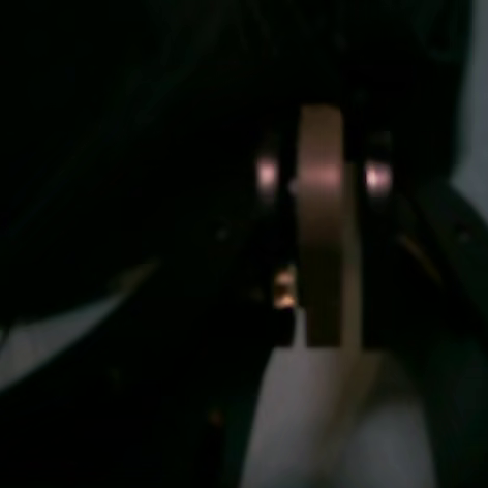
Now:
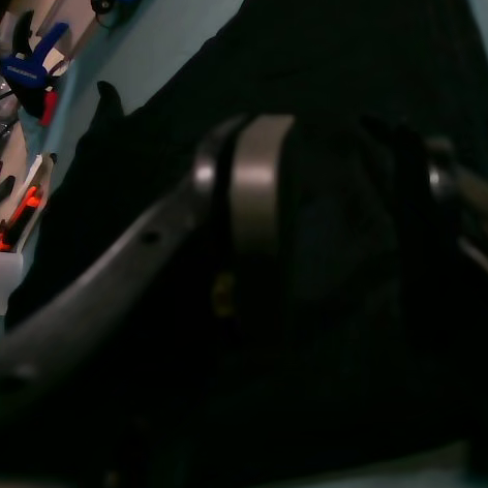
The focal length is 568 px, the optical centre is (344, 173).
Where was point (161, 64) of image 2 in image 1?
out of view
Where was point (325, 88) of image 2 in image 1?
out of view
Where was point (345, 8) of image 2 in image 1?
out of view
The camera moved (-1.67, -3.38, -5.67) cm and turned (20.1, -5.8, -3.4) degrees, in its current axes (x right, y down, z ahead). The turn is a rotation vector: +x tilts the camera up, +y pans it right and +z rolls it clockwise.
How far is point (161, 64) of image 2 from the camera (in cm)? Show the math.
Same point in image 1: out of view, so can't triangulate
Depth by eye ≈ 51.6 cm
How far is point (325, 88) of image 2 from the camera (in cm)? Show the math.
Same point in image 1: out of view, so can't triangulate
Depth by eye ≈ 30.1 cm
